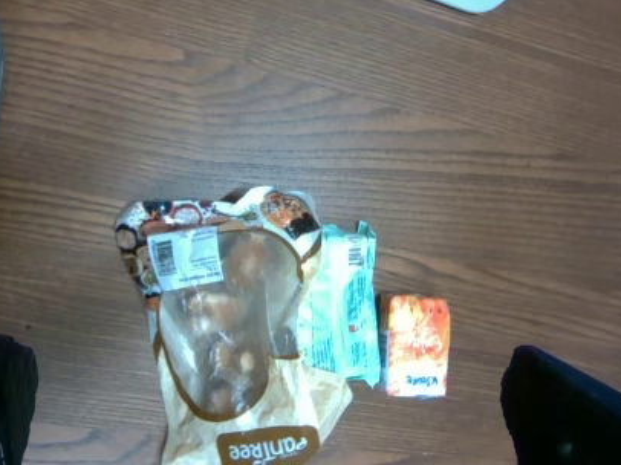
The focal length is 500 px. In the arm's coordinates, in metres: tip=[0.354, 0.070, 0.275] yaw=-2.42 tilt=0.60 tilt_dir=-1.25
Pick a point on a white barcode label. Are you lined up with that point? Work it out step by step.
White barcode label: pixel (187, 263)
Where the gripper would land, going straight down: (167, 273)
Gap right in the picture ≈ 0.013 m
Gap up in the picture ≈ 0.006 m
Picture right, in the arm's axes = (cos(yaw), sin(yaw)) = (cos(-2.42), sin(-2.42)) = (-0.751, -0.661)
Picture up, in the arm's axes = (-sin(yaw), cos(yaw)) = (0.661, -0.751)
Move = gap right × picture right + gap up × picture up = 0.013 × (-0.751, -0.661) + 0.006 × (0.661, -0.751) = (-0.006, -0.013) m
Goal = tip + move = (0.354, 0.070) + (-0.006, -0.013) = (0.348, 0.057) m
Length of the move = √((-0.006)² + (-0.013)²) = 0.014 m
Lined up (within 0.02 m)? 0.014 < 0.02, so yes
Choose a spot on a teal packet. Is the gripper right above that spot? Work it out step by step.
Teal packet: pixel (335, 317)
Where the gripper would land, going straight down: (167, 273)
Gap right in the picture ≈ 0.125 m
Gap up in the picture ≈ -0.034 m
Picture right, in the arm's axes = (cos(yaw), sin(yaw)) = (cos(-2.42), sin(-2.42)) = (-0.751, -0.661)
Picture up, in the arm's axes = (-sin(yaw), cos(yaw)) = (0.661, -0.751)
Move = gap right × picture right + gap up × picture up = 0.125 × (-0.751, -0.661) + (-0.034) × (0.661, -0.751) = (-0.116, -0.057) m
Goal = tip + move = (0.354, 0.070) + (-0.116, -0.057) = (0.238, 0.013) m
Length of the move = √((-0.116)² + (-0.057)²) = 0.129 m
Lined up (within 0.02 m)? 0.129 ≥ 0.02, so no
